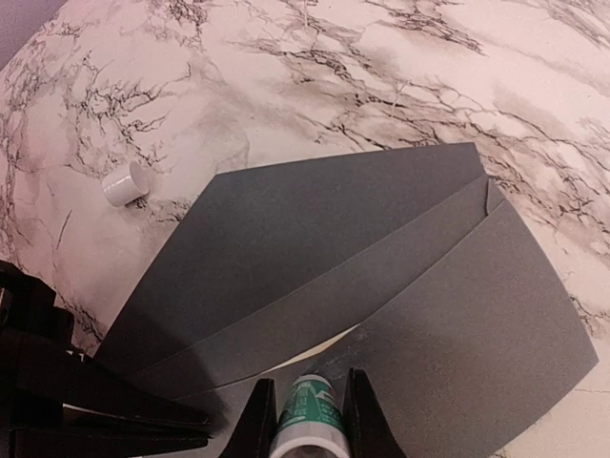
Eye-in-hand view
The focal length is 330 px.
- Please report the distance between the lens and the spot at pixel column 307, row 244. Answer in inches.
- That's 5.7 in.
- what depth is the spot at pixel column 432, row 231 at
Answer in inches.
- Depth: 5.4 in.
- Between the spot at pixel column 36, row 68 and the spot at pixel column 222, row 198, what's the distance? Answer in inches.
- 13.7 in or so.
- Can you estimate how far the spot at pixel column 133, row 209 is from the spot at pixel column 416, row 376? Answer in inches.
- Best guess: 6.6 in.
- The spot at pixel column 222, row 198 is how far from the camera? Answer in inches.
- 6.3 in or so.
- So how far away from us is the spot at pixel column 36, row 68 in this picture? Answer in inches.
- 10.9 in or so.
